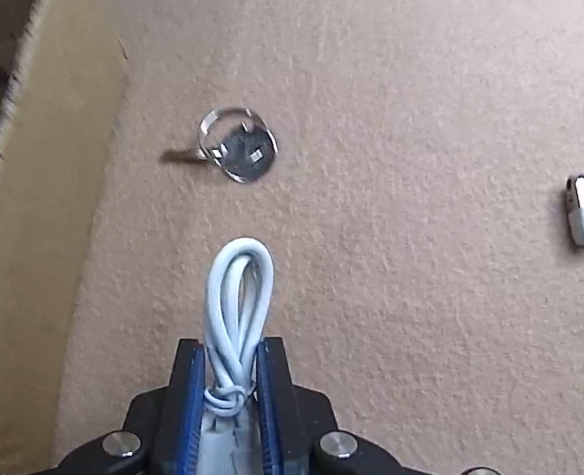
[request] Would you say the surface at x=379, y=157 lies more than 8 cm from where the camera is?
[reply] Yes.
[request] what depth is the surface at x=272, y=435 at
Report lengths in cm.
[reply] 8.2 cm.
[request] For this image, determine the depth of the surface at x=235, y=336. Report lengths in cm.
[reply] 11.6 cm.
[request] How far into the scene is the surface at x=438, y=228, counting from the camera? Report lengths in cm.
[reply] 15.1 cm.
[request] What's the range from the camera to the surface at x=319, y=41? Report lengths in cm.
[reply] 17.4 cm.
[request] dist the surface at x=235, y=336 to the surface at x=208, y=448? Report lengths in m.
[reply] 0.029 m.
